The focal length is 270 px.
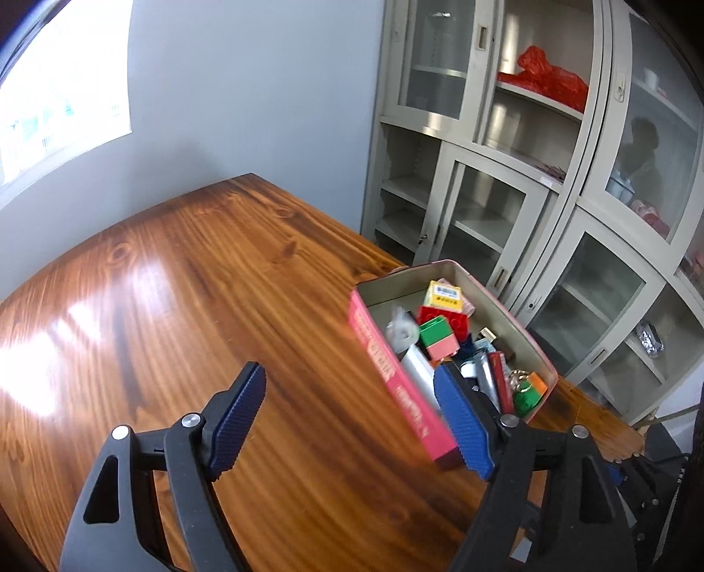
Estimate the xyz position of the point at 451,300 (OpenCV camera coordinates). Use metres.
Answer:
(0.133, 0.008, 0.331)

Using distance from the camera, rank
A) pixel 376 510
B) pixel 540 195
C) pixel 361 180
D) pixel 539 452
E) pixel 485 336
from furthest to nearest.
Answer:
pixel 361 180
pixel 540 195
pixel 485 336
pixel 376 510
pixel 539 452

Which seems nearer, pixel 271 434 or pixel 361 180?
pixel 271 434

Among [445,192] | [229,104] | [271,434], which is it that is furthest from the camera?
[445,192]

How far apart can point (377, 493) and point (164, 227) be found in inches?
24.94

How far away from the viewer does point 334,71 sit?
0.744 m

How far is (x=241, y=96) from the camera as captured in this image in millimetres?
614

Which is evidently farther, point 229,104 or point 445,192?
point 445,192

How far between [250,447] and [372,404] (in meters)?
0.138

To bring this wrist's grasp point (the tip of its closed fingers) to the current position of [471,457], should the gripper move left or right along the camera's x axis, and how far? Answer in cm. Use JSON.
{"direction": "right", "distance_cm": 4.0}

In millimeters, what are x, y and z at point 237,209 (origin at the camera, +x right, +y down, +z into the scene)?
(-254, -194, 563)

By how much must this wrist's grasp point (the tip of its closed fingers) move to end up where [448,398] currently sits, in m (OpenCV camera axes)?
(0.041, 0.007, -0.032)

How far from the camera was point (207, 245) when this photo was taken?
0.459 m

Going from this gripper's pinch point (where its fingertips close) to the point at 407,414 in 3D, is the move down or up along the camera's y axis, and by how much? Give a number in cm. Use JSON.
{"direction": "down", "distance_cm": 9.3}

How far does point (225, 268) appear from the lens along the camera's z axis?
41.6cm

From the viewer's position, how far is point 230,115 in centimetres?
63.4

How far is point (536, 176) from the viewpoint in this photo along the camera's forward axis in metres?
0.648

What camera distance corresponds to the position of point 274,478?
0.209 m

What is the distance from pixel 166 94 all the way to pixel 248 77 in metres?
0.256

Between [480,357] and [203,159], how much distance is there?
0.858 m

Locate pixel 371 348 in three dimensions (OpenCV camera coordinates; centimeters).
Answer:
(2.7, 6.2, 30.7)

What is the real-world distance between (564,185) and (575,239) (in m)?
0.176

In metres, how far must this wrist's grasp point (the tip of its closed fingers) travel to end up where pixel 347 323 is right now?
0.227

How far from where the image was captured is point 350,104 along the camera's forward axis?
0.890 meters

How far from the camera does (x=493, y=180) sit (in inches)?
42.40

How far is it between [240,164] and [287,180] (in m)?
0.215

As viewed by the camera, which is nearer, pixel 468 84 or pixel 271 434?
pixel 271 434
